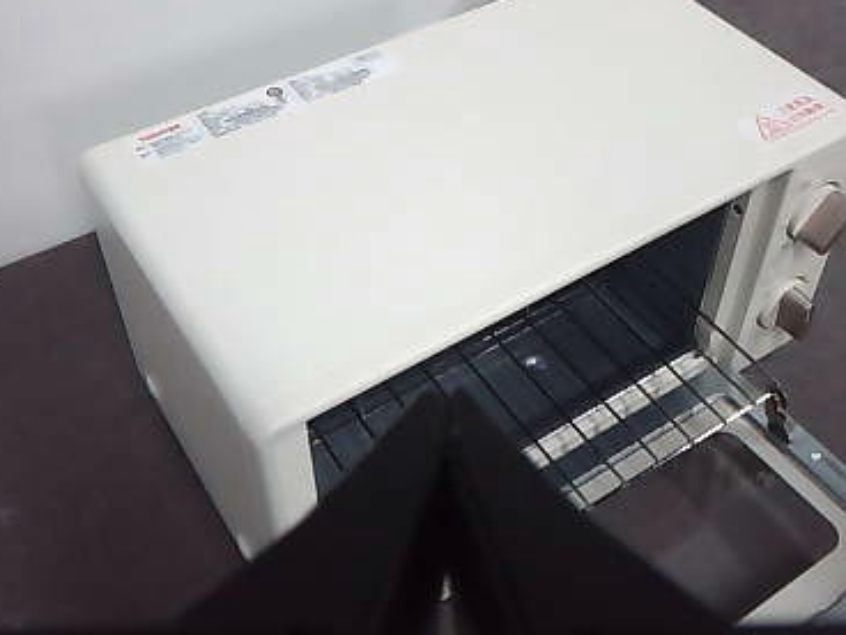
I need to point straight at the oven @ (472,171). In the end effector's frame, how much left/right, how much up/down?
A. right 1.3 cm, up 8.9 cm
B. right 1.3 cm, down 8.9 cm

B

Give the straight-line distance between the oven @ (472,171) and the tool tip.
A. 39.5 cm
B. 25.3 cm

A

